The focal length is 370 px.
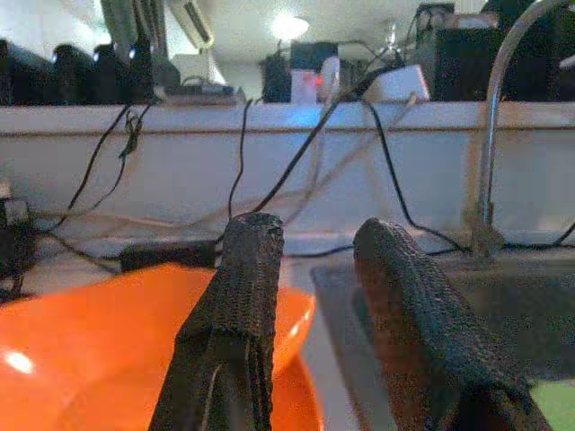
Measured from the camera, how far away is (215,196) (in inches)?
22.28

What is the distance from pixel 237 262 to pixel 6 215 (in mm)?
573

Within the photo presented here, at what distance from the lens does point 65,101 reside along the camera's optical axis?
1.949 ft

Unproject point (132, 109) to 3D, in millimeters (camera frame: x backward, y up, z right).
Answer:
(-535, 161, -233)

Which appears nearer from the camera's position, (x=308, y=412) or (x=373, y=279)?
(x=373, y=279)

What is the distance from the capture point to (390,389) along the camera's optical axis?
0.247 feet

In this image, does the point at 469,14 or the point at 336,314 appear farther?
the point at 469,14

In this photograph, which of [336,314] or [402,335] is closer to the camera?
[402,335]

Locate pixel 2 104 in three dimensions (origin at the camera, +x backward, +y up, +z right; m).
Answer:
(-0.569, 0.180, -0.452)

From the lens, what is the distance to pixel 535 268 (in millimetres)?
527

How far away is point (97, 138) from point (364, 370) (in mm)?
508

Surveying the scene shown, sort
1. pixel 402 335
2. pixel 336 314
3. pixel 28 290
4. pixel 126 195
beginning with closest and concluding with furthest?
pixel 402 335, pixel 336 314, pixel 28 290, pixel 126 195

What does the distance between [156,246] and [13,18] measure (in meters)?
0.70

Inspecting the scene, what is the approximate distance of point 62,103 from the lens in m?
0.59

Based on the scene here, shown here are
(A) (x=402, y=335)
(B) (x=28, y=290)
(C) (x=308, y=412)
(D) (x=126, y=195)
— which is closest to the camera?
(A) (x=402, y=335)

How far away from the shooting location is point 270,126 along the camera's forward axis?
550 millimetres

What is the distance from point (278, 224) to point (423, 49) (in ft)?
2.45

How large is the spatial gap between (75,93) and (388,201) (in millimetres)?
546

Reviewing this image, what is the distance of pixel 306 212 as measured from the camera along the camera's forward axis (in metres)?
0.59

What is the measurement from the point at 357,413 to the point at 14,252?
1.706 feet

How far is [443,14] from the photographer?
2.309 ft

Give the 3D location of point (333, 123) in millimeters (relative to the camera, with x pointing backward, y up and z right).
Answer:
(-550, 144, 66)

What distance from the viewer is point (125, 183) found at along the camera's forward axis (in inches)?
22.22
